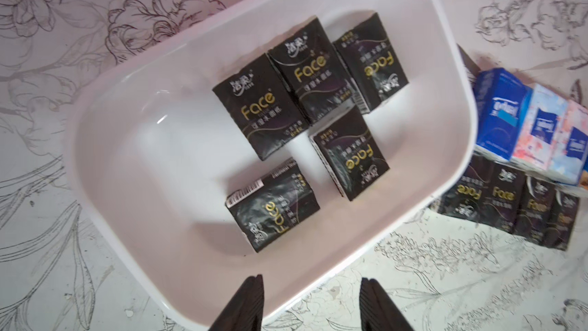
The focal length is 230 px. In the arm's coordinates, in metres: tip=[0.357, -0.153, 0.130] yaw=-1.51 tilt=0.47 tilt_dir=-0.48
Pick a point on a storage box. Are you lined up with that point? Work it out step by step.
Storage box: at (144, 157)
Where the gripper would land: (284, 220)
Gap right in the picture ~ -0.104 m
Gap up in the picture ~ 0.047 m
Picture right, in the arm's axes = (cos(yaw), sin(yaw)) = (cos(-1.51), sin(-1.51)) = (0.061, -0.998)
Picture up, in the arm's axes = (-sin(yaw), cos(yaw)) = (0.998, 0.061)
Move = gap right * picture right + gap up * picture up = -0.104 * (0.061, -0.998) + 0.047 * (0.998, 0.061) = (0.041, 0.107) m
New position = tip + move = (0.357, -0.153) + (0.041, 0.107) = (0.398, -0.046) m
Length of the move = sqrt(0.041**2 + 0.107**2) = 0.115 m
Lined up (within 0.02 m)? 0.115 >= 0.02, so no
